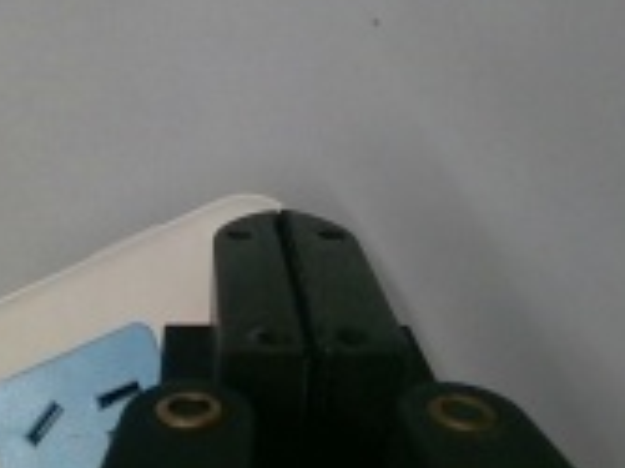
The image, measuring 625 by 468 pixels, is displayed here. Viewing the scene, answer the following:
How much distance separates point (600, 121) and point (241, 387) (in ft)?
0.400

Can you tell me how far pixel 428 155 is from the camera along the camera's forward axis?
0.173 m

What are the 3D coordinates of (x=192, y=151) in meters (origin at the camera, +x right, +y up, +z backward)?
(-0.027, 0.018, -0.179)

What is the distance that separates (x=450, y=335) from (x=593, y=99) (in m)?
0.056

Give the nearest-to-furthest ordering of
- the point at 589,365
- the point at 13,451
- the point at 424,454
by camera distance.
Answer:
the point at 424,454, the point at 13,451, the point at 589,365

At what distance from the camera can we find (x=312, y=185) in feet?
0.570

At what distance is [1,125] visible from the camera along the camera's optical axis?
18.6 centimetres

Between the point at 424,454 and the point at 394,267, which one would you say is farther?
the point at 394,267

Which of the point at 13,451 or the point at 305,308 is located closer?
the point at 305,308

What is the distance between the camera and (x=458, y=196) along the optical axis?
0.170m

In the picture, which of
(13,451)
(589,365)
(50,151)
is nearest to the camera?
(13,451)

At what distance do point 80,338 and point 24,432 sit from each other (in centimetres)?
1.9

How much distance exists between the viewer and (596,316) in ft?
0.530

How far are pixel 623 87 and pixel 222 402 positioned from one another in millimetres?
132

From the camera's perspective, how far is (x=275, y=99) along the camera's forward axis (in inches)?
7.09

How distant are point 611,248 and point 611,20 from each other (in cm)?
4.9

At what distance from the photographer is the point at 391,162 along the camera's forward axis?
6.83 inches

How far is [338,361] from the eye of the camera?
73 millimetres

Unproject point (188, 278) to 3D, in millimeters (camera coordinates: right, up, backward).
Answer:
(-22, -8, -141)

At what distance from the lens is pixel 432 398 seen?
0.236ft

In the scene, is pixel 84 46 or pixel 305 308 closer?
pixel 305 308

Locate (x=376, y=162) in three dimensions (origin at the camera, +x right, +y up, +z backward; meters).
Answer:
(0.013, 0.015, -0.174)

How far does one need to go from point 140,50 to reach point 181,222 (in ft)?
0.202
